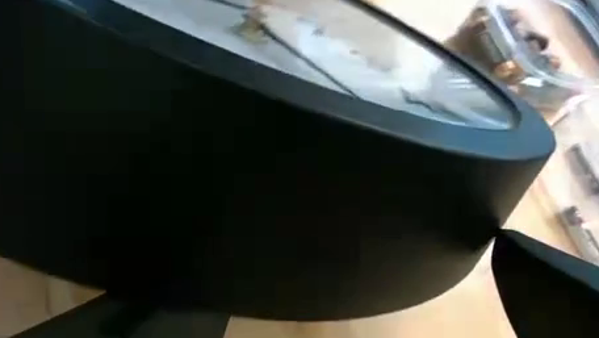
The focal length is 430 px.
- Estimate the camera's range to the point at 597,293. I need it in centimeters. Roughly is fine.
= 7
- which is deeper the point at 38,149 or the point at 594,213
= point at 594,213
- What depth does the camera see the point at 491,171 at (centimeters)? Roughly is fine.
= 8
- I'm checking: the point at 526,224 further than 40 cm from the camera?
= Nope.
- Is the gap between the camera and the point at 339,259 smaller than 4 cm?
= Nope.
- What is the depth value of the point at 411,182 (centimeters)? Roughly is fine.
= 7
